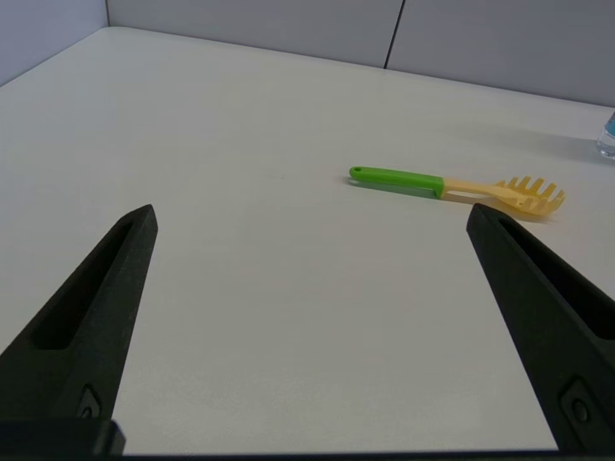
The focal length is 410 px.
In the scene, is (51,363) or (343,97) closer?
(51,363)

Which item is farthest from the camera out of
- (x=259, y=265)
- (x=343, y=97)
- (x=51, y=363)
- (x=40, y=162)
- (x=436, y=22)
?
(x=436, y=22)

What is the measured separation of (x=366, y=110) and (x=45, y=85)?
0.340 metres

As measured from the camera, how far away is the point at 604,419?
0.235 ft

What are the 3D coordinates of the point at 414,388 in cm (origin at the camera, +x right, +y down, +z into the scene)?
(5.3, 7.9, 20.7)

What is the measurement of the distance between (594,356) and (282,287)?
183mm

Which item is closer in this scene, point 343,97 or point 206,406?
point 206,406

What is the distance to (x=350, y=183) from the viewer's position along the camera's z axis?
13.73 inches

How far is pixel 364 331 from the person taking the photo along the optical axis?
230 millimetres

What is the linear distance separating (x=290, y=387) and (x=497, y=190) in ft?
0.827

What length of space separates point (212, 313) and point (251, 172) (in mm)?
148

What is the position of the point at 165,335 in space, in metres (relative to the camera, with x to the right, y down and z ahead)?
(-0.072, 0.054, 0.206)

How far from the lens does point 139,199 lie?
287 mm

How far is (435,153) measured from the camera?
1.373 ft

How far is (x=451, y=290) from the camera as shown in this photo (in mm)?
267

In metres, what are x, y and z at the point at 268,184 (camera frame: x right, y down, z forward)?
(-0.031, -0.037, 0.327)

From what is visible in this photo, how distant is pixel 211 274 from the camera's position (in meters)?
0.243

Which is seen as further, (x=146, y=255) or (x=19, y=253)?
(x=19, y=253)

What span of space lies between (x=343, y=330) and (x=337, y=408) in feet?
0.150

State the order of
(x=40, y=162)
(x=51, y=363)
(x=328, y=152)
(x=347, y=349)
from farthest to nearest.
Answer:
(x=328, y=152)
(x=40, y=162)
(x=347, y=349)
(x=51, y=363)

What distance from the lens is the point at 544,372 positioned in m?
0.088

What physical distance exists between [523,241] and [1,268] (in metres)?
0.253

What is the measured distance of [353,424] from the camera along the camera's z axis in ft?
0.613
